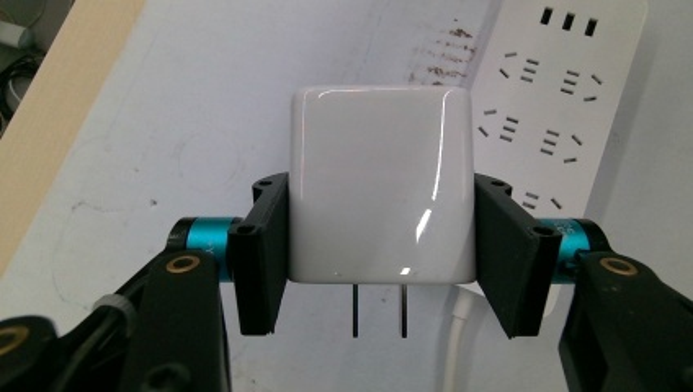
Prompt: Does the camera see the point at 687,229 from a shorter distance than the point at 58,236? (yes/no)
Response: Yes

Prompt: Is it the point at 494,271 or the point at 450,304 that's closer to the camera?
Response: The point at 494,271

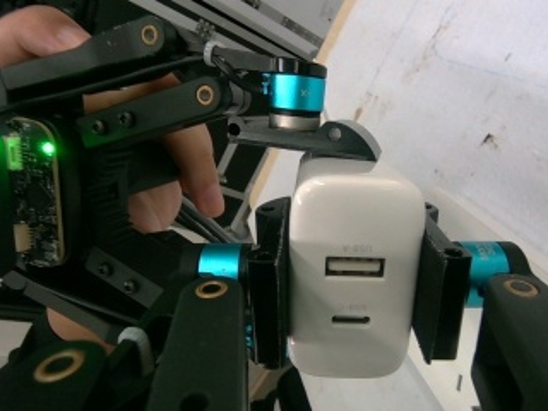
Prompt: Does the camera see the point at 516,156 from a shorter distance than the point at 177,283? (yes/no)
Response: No

Prompt: Is it the point at 4,261 or the point at 343,91 that's closer to the camera?
Response: The point at 4,261

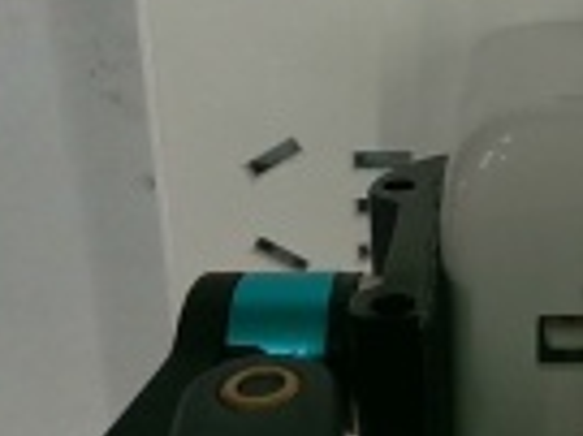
Prompt: Does the camera see the point at 179,79 from a shorter distance than the point at 36,32? (yes/no)
Response: Yes

Prompt: Is it the point at 373,295 or the point at 183,15 that's closer to the camera?
Response: The point at 373,295

